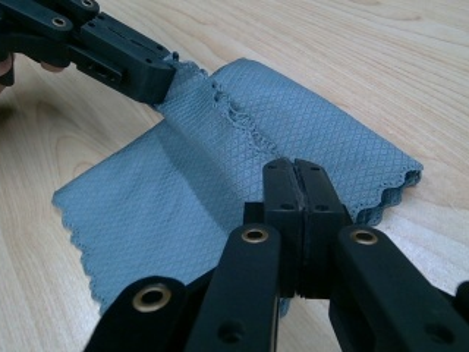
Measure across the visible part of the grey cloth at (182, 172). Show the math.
True span ≈ 14.5 cm
Opposite edges: (61, 211), (352, 118)
Span in the image = √((352 - 61)² + (211 - 118)²) = 305 px
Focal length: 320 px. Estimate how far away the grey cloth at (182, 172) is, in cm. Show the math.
Depth = focal length × true span / span in the image = 320 × 14.5 / 305 = 15.2 cm
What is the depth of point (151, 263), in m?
0.126
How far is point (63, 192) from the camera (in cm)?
16.2
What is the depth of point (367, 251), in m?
0.066
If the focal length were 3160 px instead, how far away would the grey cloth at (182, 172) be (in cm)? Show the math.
Depth = focal length × true span / span in the image = 3160 × 14.5 / 305 = 150.2 cm
